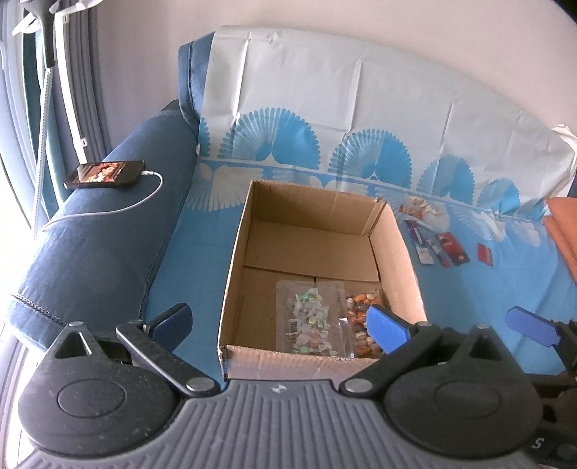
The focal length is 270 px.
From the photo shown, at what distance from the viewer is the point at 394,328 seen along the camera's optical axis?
0.103 metres

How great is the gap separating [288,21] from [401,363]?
89.4 cm

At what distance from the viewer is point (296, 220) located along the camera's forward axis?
576 mm

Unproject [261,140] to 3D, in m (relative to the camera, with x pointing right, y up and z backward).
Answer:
(-0.052, 0.269, -0.685)

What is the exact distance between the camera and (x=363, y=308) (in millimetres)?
430

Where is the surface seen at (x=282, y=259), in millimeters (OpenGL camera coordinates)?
(3, -35, -513)

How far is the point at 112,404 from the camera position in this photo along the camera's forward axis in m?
0.044

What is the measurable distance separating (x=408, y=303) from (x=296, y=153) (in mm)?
490

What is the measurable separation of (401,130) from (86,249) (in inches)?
31.85

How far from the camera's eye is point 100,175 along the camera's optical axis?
1.311 feet

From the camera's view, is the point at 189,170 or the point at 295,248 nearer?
the point at 295,248

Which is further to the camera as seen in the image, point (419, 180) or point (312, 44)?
point (419, 180)

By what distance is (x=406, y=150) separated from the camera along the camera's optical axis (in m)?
0.713

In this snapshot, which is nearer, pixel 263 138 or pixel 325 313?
pixel 325 313

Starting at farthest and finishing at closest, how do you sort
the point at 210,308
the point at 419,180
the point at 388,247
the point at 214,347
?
the point at 419,180 → the point at 388,247 → the point at 210,308 → the point at 214,347

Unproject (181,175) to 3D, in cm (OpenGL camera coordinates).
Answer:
(-23.2, 15.3, -58.5)

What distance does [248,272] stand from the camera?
0.480 metres

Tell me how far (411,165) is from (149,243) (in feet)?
2.423

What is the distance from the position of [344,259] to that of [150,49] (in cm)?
90.8

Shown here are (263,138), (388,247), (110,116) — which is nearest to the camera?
(388,247)

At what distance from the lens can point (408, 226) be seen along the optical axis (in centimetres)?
67.9

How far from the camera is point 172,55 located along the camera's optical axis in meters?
0.688

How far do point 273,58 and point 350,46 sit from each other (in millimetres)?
215
